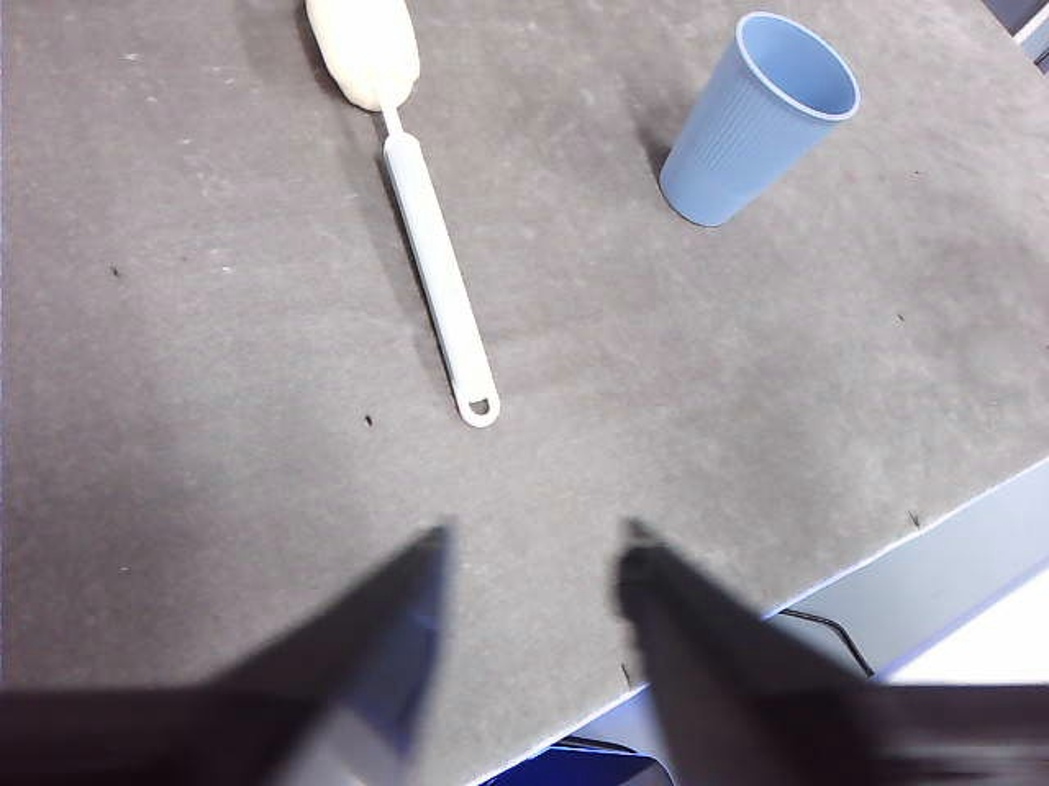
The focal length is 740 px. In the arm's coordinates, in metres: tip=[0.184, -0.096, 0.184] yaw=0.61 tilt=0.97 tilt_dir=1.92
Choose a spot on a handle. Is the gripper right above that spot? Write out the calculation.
Handle: pixel (476, 392)
Spot straight below the gripper: (363, 710)
Gap right in the picture ≈ 0.033 m
Gap up in the picture ≈ 0.140 m
Picture right, in the arm's axes = (cos(yaw), sin(yaw)) = (cos(0.61), sin(0.61)) = (0.820, 0.573)
Picture up, in the arm's axes = (-sin(yaw), cos(yaw)) = (-0.573, 0.820)
Move = gap right × picture right + gap up × picture up = 0.033 × (0.820, 0.573) + 0.140 × (-0.573, 0.820) = (-0.053, 0.134) m
New position = tip + move = (0.184, -0.096) + (-0.053, 0.134) = (0.131, 0.038) m
Length of the move = √((-0.053)² + 0.134²) = 0.144 m
Lined up (within 0.02 m)? 0.144 ≥ 0.02, so no
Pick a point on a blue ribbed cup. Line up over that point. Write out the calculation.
Blue ribbed cup: pixel (748, 107)
Spot straight below the gripper: (363, 710)
Gap right in the picture ≈ 0.156 m
Gap up in the picture ≈ 0.303 m
Picture right, in the arm's axes = (cos(yaw), sin(yaw)) = (cos(0.61), sin(0.61)) = (0.820, 0.573)
Picture up, in the arm's axes = (-sin(yaw), cos(yaw)) = (-0.573, 0.820)
Move = gap right × picture right + gap up × picture up = 0.156 × (0.820, 0.573) + 0.303 × (-0.573, 0.820) = (-0.046, 0.338) m
New position = tip + move = (0.184, -0.096) + (-0.046, 0.338) = (0.138, 0.242) m
Length of the move = √((-0.046)² + 0.338²) = 0.341 m
Lined up already (within 0.02 m)? 0.341 ≥ 0.02, so no
